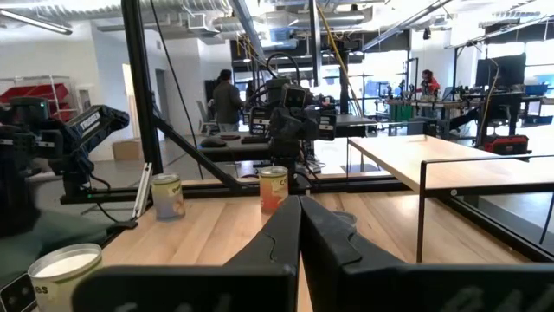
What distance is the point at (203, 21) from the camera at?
4.65 m
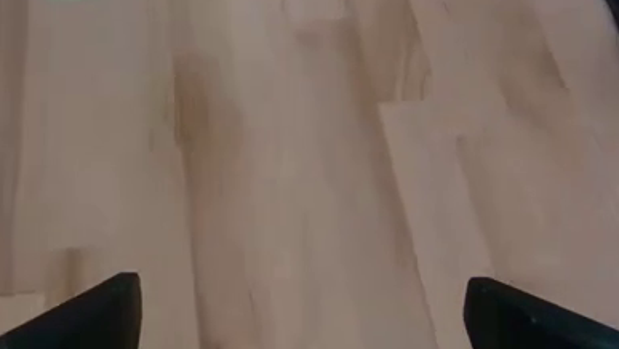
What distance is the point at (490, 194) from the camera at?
0.35 m
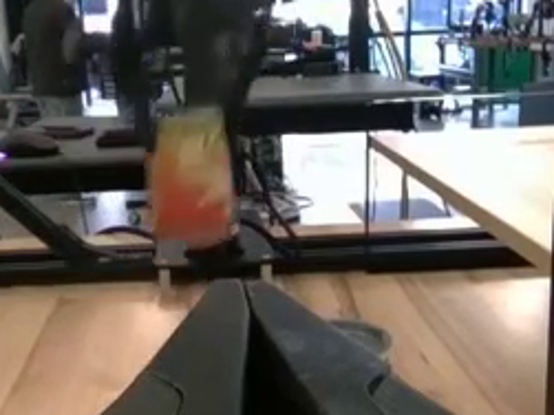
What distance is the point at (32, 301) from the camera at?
0.71 m
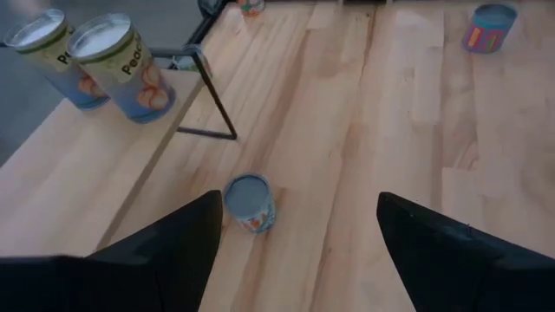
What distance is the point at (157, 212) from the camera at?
0.43 m
